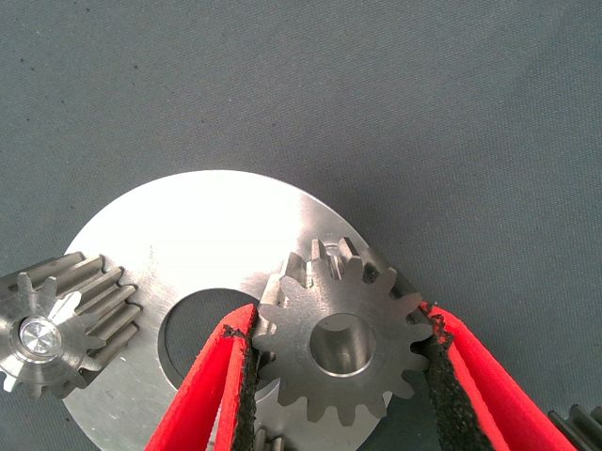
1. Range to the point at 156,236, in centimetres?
It's about 13.1 centimetres away.
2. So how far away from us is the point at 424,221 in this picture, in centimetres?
Depth: 13.9 centimetres.
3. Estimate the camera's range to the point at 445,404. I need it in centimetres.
Looks like 7.5 centimetres.
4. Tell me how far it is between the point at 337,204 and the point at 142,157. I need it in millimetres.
About 74 millimetres.
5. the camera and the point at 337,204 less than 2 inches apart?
No
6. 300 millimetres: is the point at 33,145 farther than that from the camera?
No
